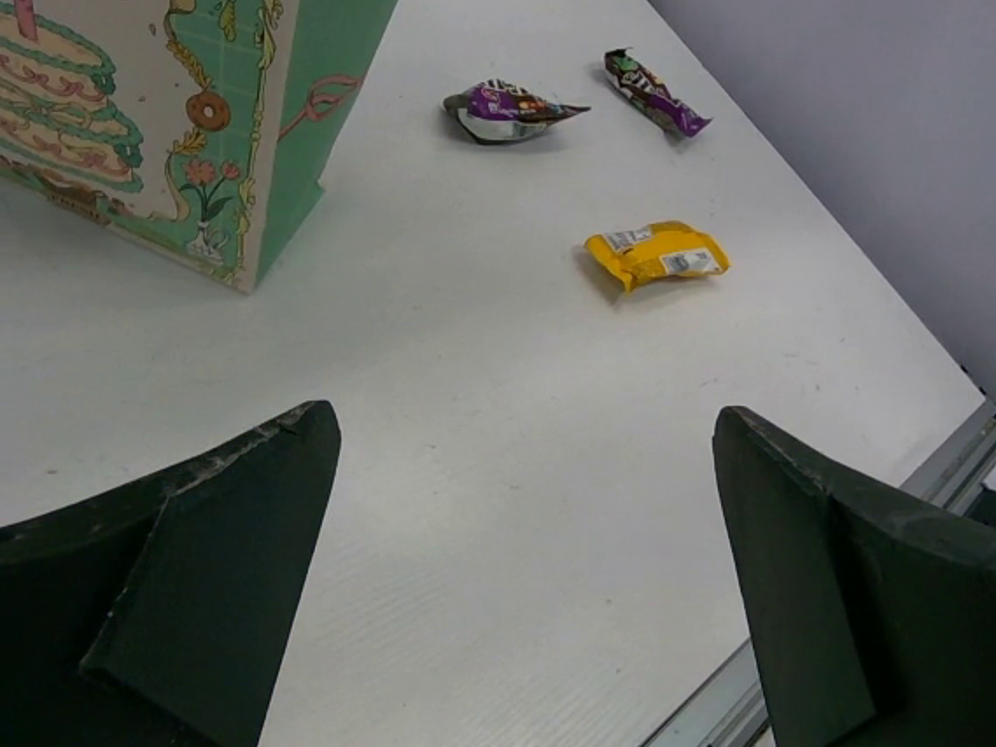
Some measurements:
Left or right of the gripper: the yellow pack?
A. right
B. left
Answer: A. right
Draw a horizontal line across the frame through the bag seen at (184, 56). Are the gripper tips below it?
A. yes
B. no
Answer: A. yes
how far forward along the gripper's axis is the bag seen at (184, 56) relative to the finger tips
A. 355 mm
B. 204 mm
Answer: B. 204 mm
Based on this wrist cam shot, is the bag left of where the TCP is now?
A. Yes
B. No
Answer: A. Yes
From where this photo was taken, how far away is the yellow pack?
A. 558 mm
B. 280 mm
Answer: A. 558 mm
